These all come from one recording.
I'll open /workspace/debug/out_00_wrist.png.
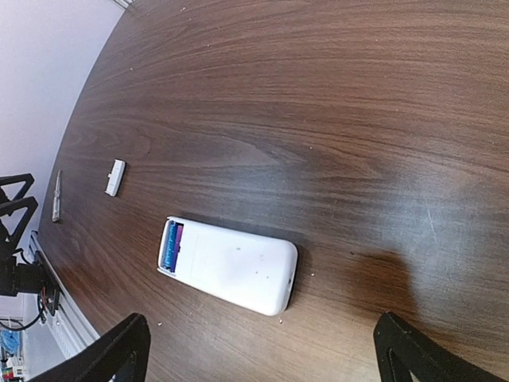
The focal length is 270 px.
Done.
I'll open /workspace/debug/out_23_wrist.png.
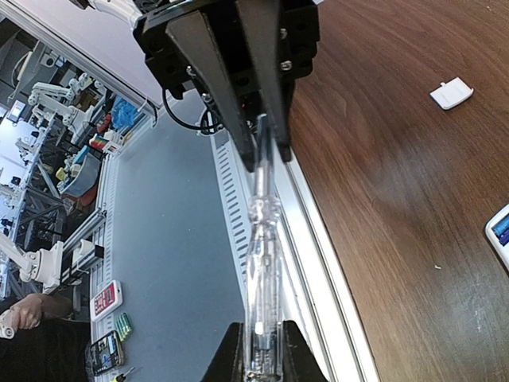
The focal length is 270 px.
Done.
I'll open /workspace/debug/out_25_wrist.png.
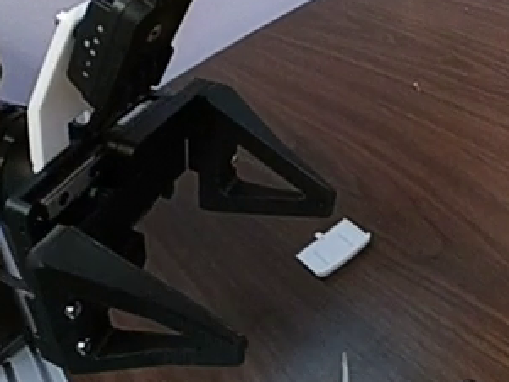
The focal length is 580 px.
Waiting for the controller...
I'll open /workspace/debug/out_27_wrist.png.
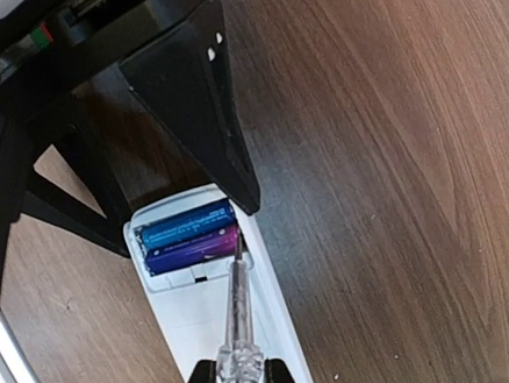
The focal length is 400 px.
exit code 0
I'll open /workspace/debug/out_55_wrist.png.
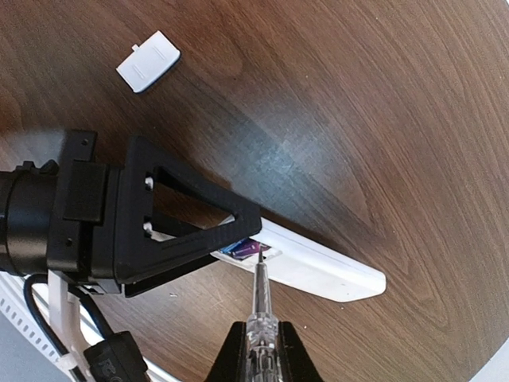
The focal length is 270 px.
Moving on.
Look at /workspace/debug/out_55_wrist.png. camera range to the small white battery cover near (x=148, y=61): 19.2 cm
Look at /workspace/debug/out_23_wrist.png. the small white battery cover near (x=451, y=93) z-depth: 25.7 cm
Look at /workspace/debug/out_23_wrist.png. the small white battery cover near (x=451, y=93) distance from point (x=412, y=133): 7.8 cm
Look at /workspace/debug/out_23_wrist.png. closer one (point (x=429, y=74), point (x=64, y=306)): point (x=429, y=74)
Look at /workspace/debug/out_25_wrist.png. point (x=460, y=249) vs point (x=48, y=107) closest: point (x=48, y=107)
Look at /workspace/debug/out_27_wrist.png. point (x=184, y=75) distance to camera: 9.5 cm
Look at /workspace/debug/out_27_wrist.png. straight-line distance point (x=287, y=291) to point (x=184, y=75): 15.0 cm
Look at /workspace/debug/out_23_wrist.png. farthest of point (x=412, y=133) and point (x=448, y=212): point (x=412, y=133)
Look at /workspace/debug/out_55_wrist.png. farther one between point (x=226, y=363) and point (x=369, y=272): point (x=369, y=272)
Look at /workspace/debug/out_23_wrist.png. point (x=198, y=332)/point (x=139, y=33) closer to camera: point (x=139, y=33)
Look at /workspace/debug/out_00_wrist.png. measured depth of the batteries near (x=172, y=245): 23.5 cm
